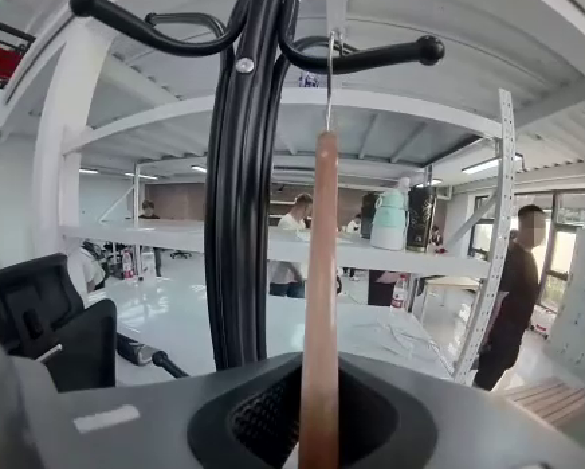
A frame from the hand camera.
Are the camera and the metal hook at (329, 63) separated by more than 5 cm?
yes
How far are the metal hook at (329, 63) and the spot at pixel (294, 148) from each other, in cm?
94.7 cm
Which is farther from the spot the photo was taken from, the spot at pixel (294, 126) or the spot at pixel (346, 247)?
the spot at pixel (294, 126)
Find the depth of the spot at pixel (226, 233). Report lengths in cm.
14.1 cm
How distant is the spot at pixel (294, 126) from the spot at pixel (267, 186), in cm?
68.2 cm
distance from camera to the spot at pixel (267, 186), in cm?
15.4 cm
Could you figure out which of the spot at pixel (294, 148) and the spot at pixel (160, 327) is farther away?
the spot at pixel (294, 148)
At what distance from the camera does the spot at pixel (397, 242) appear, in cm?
50.5 cm
